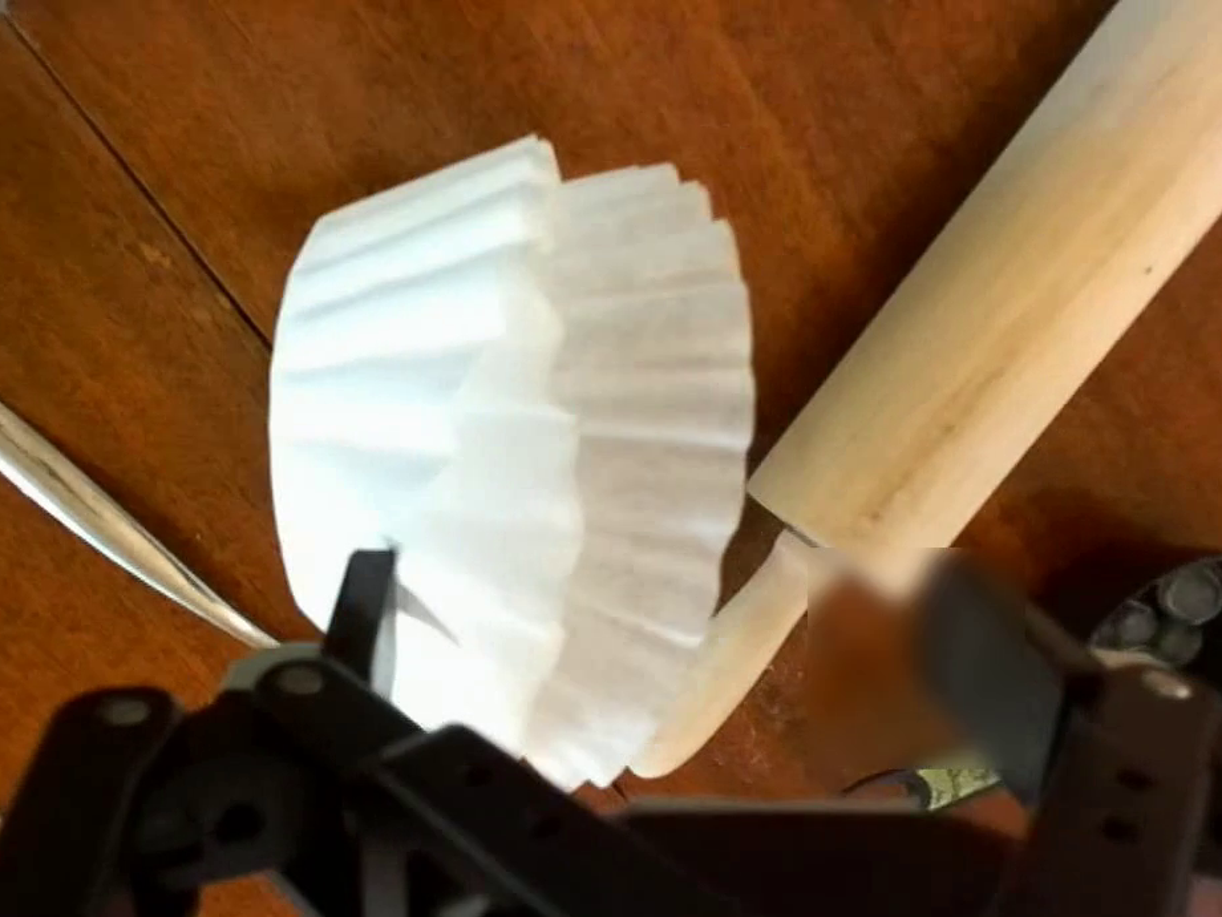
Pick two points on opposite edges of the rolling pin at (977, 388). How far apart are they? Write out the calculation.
Actual size ≈ 5.5 cm
Endpoints: (881, 309), (1036, 436)
Size in the image = √((1036 − 881)² + (436 − 309)²) = 200 px
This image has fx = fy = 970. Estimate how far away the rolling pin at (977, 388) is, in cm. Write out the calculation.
Distance = focal length × actual size / size in the image = 970 × 5.5 / 200 = 26.7 cm
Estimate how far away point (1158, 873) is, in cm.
7.8
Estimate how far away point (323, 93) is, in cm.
27.7
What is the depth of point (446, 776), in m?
0.09
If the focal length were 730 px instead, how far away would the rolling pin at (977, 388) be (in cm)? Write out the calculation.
Distance = focal length × actual size / size in the image = 730 × 5.5 / 200 = 20.1 cm
